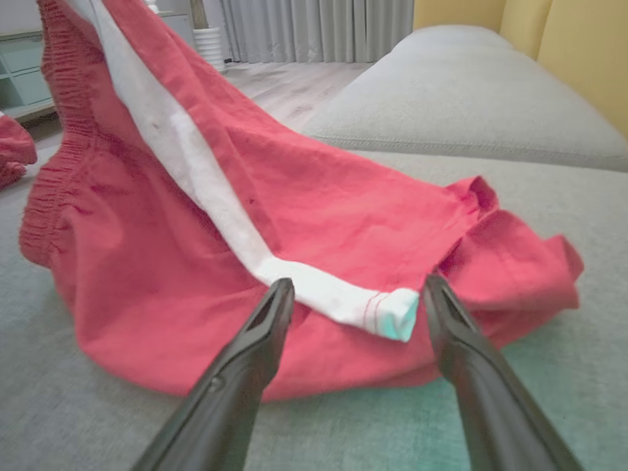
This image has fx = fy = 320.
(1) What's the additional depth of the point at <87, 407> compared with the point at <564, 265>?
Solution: roughly 3.4 centimeters
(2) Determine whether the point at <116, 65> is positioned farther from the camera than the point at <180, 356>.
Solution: yes
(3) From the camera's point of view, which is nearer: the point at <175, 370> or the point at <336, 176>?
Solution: the point at <175, 370>
